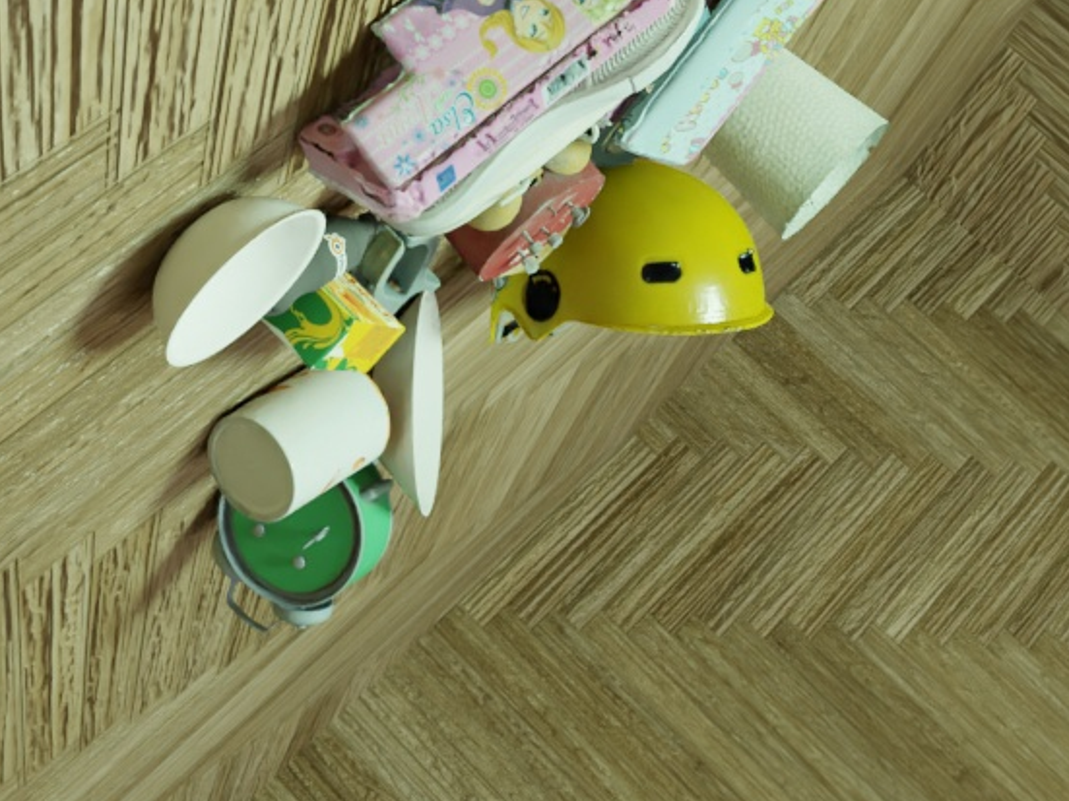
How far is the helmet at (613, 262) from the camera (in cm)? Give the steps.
Edges: (490, 313), (771, 306)
Actual span ≈ 21.8 cm
Span in pixels = √((771 - 490)² + (313 - 306)²) = 281 px
Focal length ≈ 1780 px
Depth = focal length · actual span / span in pixels = 1780 · 21.8 / 281 = 138.1 cm
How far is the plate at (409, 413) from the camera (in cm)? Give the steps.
Edges: (422, 292), (422, 515)
Actual span ≈ 16.9 cm
Span in pixels = 515 - 292 = 223 px
Depth = focal length · actual span / span in pixels = 1780 · 16.9 / 223 = 134.9 cm
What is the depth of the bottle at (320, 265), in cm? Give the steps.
Edges: (337, 215), (274, 315)
Actual span ≈ 7.0 cm
Span in pixels = √((337 - 274)² + (315 - 215)²) = 118 px
Depth = focal length · actual span / span in pixels = 1780 · 7.0 / 118 = 105.6 cm
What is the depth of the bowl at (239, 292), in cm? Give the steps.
Edges: (166, 360), (321, 213)
Actual span ≈ 11.3 cm
Span in pixels = √((321 - 166)² + (360 - 213)²) = 214 px
Depth = focal length · actual span / span in pixels = 1780 · 11.3 / 214 = 94.0 cm
